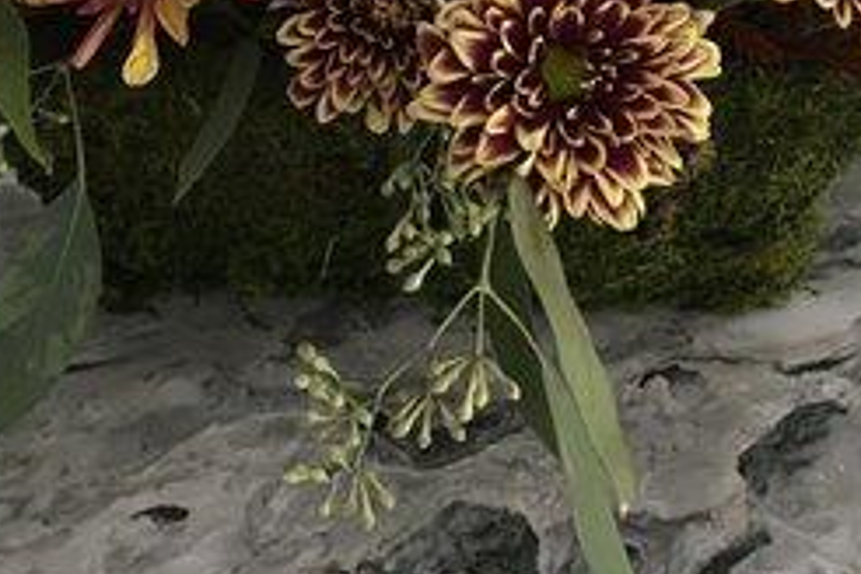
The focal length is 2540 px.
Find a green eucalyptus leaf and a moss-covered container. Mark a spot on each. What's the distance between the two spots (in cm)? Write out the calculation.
Green eucalyptus leaf: pixel (572, 341), depth ≈ 83.8 cm
Moss-covered container: pixel (348, 218), depth ≈ 93.5 cm
Gap across the image ≈ 8.4 cm
Depth gap = 93.5 − 83.8 = 9.7 cm
Straight-line distance = √(gap across the image² + depth gap²) = √(8.4² + 9.7²) = 12.8 cm
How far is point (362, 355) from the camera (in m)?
0.956
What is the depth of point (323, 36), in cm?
83.7
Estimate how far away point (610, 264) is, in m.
0.940
